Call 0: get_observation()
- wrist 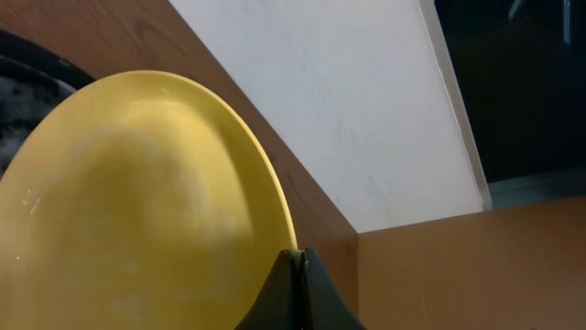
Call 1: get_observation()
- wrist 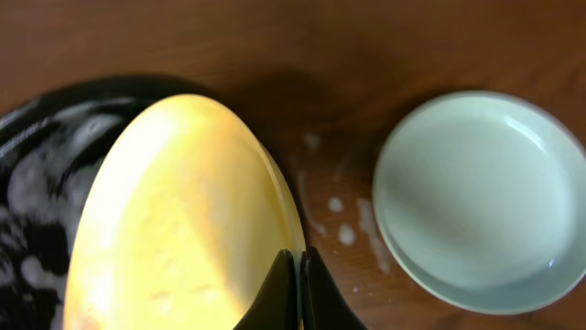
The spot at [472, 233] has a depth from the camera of 10.6 inches.
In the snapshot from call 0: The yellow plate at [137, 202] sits 5.4 inches from the camera.
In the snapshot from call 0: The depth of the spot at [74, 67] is 12.6 inches.
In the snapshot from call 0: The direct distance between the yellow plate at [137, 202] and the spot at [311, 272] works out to 3.9 inches.
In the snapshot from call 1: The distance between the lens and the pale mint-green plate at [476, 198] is 10.9 inches.
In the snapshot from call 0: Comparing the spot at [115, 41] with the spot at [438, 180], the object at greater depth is the spot at [438, 180].
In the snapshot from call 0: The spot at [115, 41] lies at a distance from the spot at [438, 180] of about 28.8 inches.
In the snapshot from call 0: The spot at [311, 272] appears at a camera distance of 2.9 inches.
